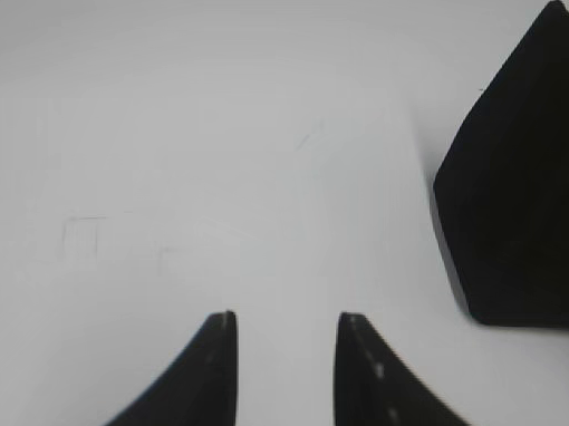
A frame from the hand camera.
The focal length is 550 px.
<question>I'd like to know how much farther pixel (386, 180) is than pixel (416, 423) from where the camera is. Reply in plain English.</question>
<answer>I'd say 47.7 cm.</answer>
<question>Between pixel (57, 276) and pixel (37, 147), which is at greater depth? Reply in plain English.</question>
<answer>Pixel (37, 147) is the more distant one.</answer>
<question>the camera and pixel (213, 182) less than 80 cm apart?</question>
<answer>yep</answer>
<question>Find the depth of pixel (173, 387). Reply in plain English.</question>
<answer>The camera is 8.6 cm from pixel (173, 387).</answer>
<question>Distance of pixel (260, 252) from the lens? Reply in plain English.</question>
<answer>That's 48.3 cm.</answer>
<question>what's the real distance pixel (173, 387) to pixel (213, 182)
Reply in plain English.</question>
<answer>It's about 45.8 cm.</answer>
